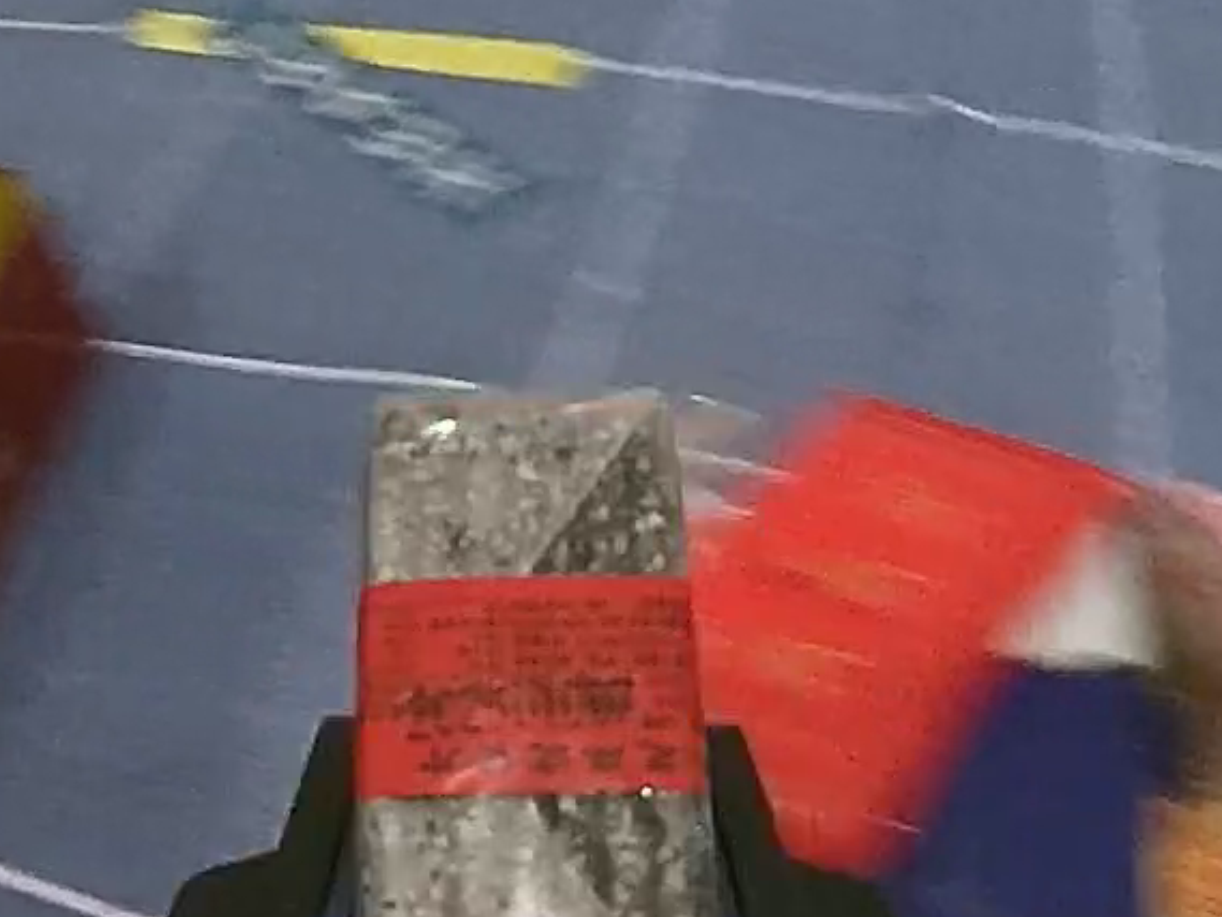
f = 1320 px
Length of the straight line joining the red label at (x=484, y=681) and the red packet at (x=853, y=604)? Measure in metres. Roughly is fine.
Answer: 0.12 m
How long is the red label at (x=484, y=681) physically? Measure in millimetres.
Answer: 25 mm
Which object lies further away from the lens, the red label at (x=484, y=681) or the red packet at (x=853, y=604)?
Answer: the red packet
